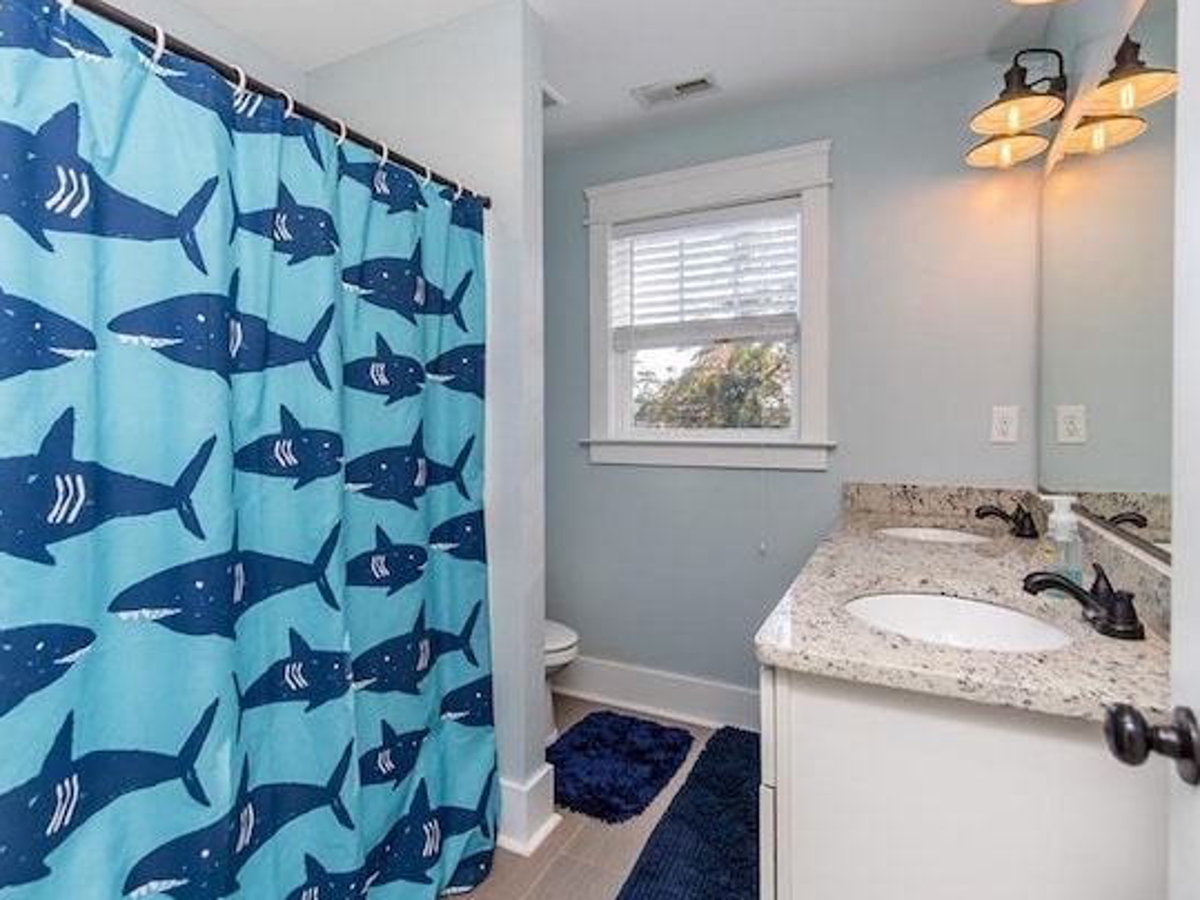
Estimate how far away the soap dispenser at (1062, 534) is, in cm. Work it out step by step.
Opposite edges: (1062, 494), (1067, 578)
Actual size ~ 17.0 cm
Size in the image = sqrt((1067 - 1062)**2 + (578 - 494)**2) = 84 px
Focal length ~ 620 px
Distance = focal length * actual size / size in the image = 620 * 17.0 / 84 = 125.5 cm
